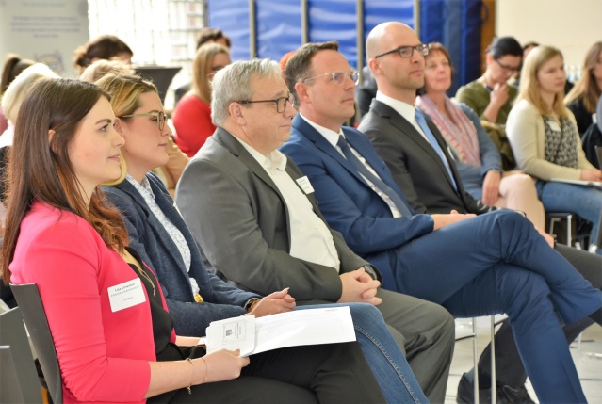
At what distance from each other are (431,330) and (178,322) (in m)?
1.04

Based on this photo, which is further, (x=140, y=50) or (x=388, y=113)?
(x=140, y=50)

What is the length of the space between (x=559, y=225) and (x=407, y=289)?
325 cm

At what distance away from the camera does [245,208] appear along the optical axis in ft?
13.3

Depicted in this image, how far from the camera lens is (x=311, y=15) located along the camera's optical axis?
1553 centimetres

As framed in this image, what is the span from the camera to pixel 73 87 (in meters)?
2.74

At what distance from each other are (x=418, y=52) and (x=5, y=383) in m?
4.14

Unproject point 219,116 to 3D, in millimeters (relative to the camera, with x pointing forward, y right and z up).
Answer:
(4471, -271, 287)

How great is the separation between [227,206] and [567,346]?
4.16ft

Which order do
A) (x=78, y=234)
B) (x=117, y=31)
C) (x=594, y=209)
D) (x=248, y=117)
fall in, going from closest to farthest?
(x=78, y=234) < (x=248, y=117) < (x=594, y=209) < (x=117, y=31)

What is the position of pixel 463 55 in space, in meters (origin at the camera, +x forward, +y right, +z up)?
(14.61, 1.78, 1.61)

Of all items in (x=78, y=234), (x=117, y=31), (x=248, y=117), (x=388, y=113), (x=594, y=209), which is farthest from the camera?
(x=117, y=31)

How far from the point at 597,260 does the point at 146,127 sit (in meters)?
2.43

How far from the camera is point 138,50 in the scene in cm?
1585

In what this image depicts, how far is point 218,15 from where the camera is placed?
16771 millimetres

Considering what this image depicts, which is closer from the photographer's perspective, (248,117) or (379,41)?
(248,117)

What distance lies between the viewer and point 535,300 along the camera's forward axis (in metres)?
4.51

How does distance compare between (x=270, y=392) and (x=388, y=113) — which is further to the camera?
(x=388, y=113)

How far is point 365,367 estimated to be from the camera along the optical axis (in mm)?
3022

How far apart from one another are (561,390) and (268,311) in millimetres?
1290

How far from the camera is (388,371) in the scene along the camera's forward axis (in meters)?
3.33

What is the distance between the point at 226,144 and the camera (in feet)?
14.2

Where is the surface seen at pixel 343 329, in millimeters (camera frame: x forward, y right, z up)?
(2986, 95, -284)
